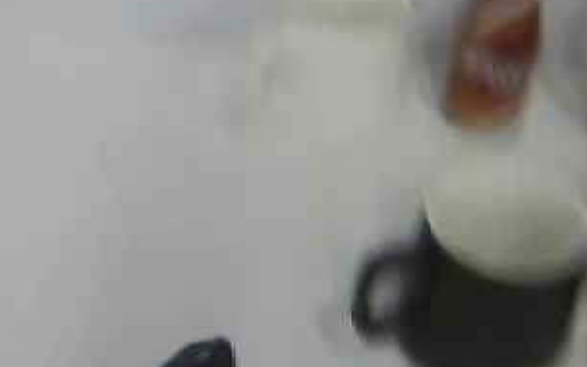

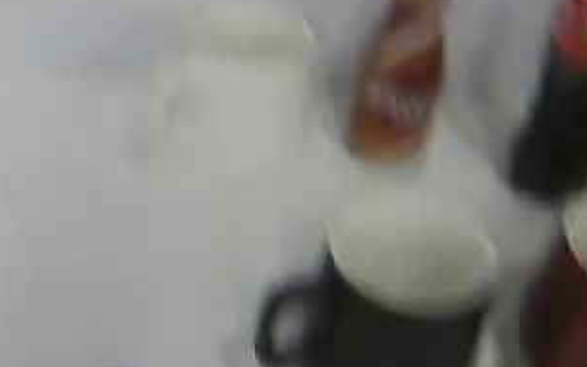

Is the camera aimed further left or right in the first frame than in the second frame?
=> left
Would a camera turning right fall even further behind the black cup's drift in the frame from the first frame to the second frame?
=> yes
